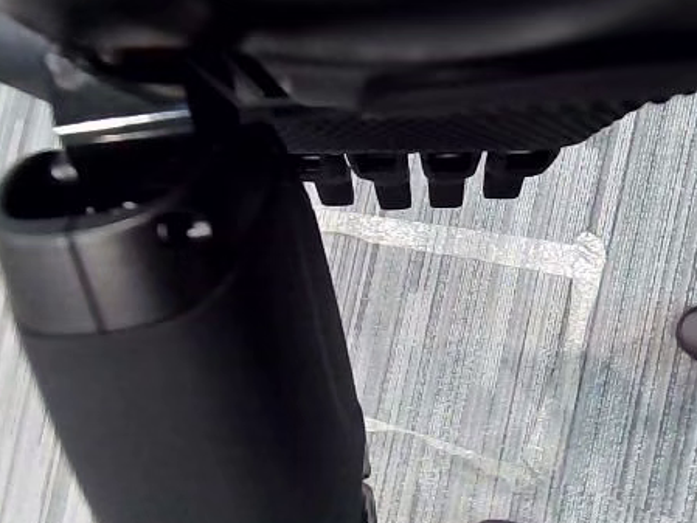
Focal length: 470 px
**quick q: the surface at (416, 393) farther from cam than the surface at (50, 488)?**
Nope.

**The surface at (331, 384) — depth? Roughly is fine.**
Roughly 0.07 meters.

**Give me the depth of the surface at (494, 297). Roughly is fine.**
Roughly 0.58 meters.

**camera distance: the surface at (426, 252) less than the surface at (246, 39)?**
Nope.

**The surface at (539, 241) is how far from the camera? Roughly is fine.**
Roughly 0.57 meters.

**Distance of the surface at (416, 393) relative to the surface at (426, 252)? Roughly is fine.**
Roughly 0.19 meters.

